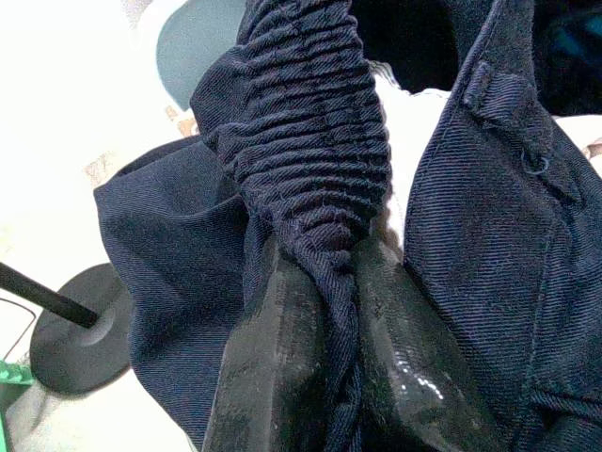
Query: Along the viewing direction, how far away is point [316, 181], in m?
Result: 0.079
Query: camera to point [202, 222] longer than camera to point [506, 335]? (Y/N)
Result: Y.
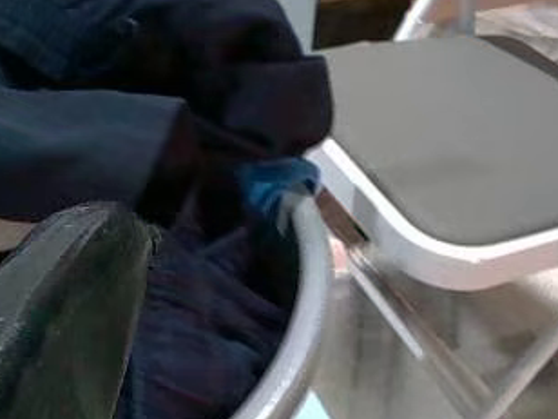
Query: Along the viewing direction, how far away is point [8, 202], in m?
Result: 0.247
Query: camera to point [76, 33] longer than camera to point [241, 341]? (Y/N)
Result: Y.
